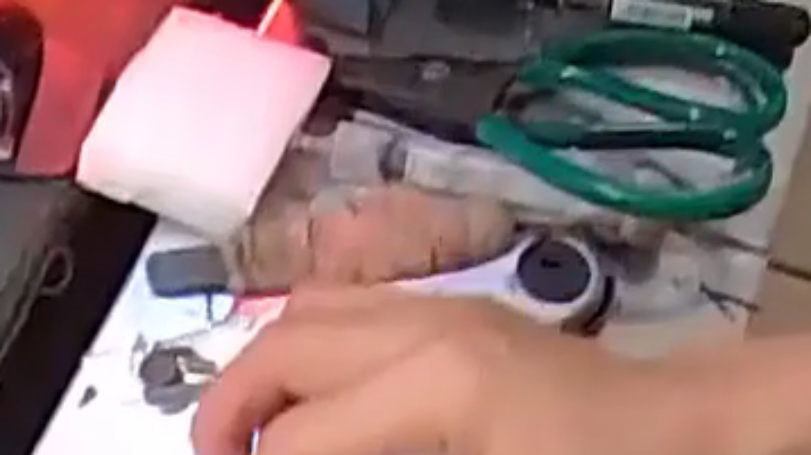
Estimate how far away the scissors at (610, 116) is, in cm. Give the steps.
Edges: (474, 116), (773, 178)
True size parallel to the image plane: about 10.5 cm
Apparent size = sqrt((773 - 474)^2 + (178 - 116)^2) = 305 px
Focal length: about 1530 px
Depth = focal length * true size / apparent size = 1530 * 10.5 / 305 = 52.7 cm
